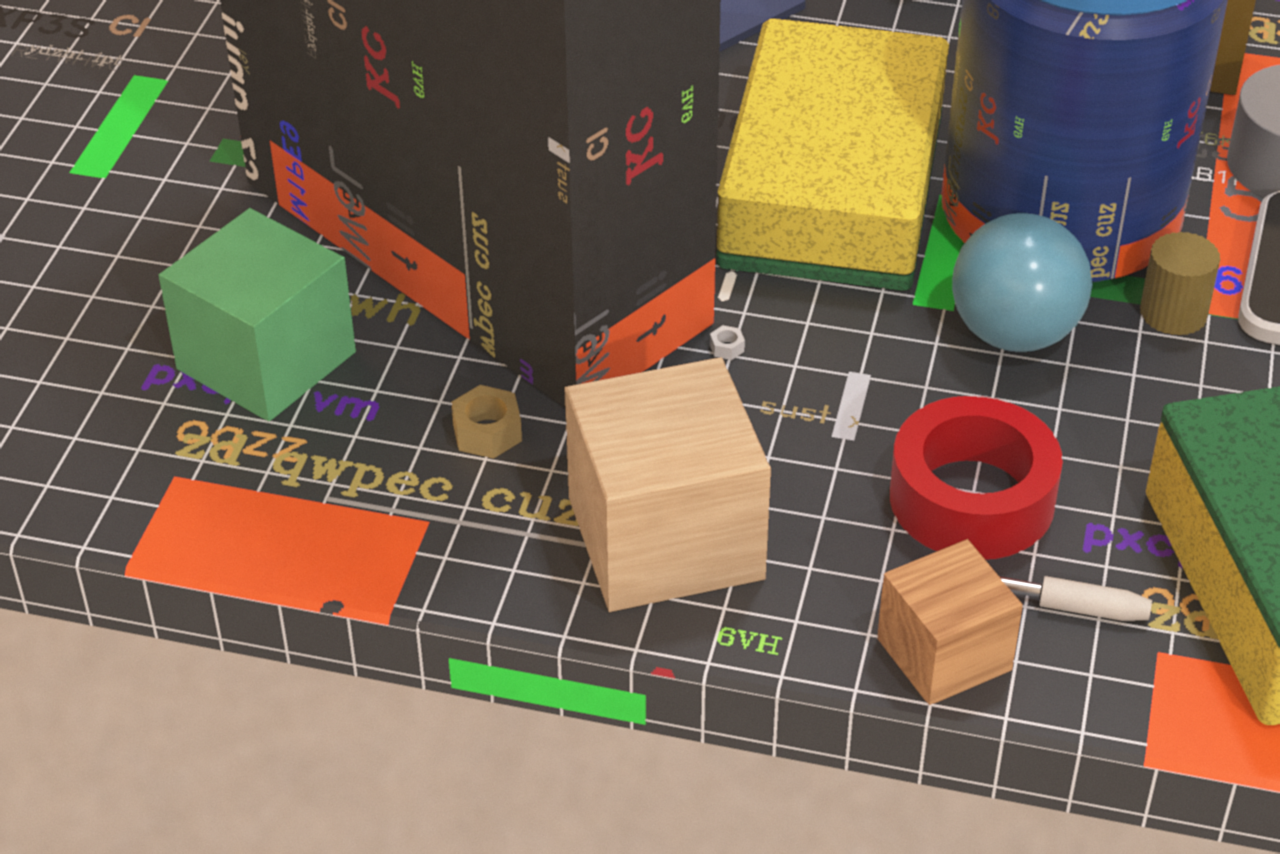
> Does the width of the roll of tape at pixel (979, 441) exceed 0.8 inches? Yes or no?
yes
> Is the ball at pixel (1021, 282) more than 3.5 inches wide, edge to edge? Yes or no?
no
